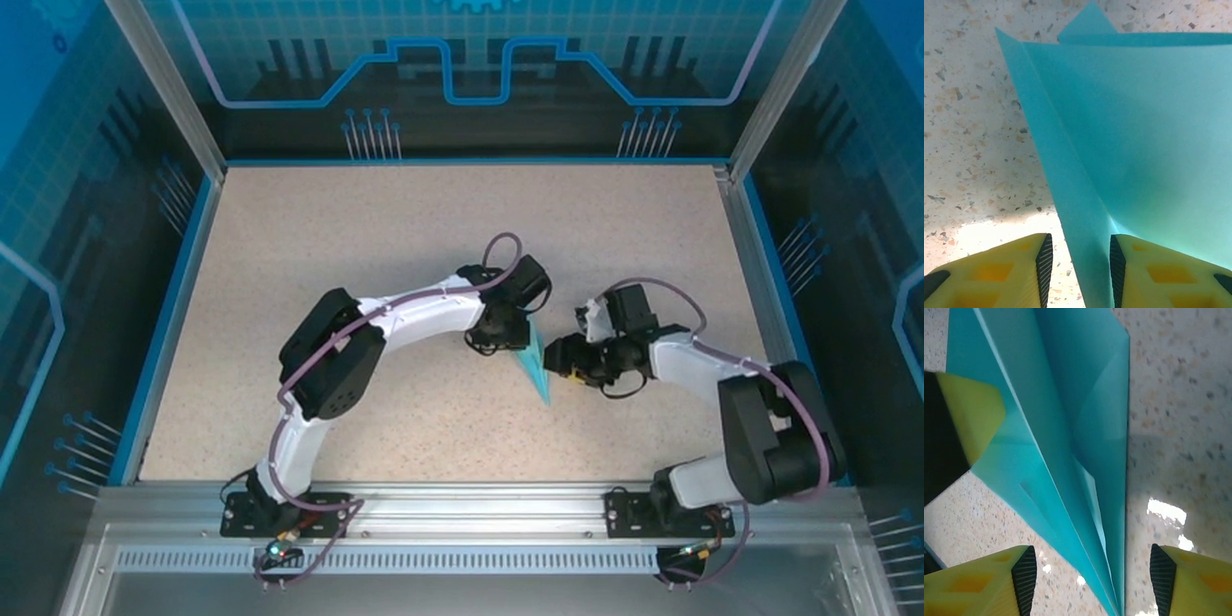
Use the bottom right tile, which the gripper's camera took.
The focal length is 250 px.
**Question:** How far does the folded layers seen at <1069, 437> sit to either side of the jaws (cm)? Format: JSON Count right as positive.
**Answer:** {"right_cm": -1.1}

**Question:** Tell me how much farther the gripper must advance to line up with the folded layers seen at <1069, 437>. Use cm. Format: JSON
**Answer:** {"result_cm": 4.6}

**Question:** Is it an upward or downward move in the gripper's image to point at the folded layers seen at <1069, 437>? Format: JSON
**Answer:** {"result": "up"}

